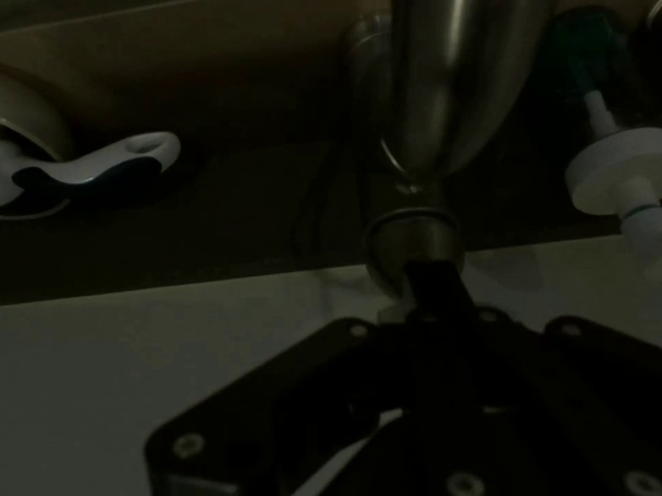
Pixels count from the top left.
distance the brush at column 105, row 159 to the spot at column 385, row 210: 21.2 cm
further back: the spot at column 385, row 210 or the brush at column 105, row 159: the brush at column 105, row 159
point-to-point distance the spot at column 173, row 351–the spot at column 29, row 472: 12.4 cm
depth of the spot at column 173, row 351: 38.3 cm
the spot at column 376, row 297 distance from lens: 37.4 cm
the spot at column 257, row 345 distance to camera: 37.3 cm
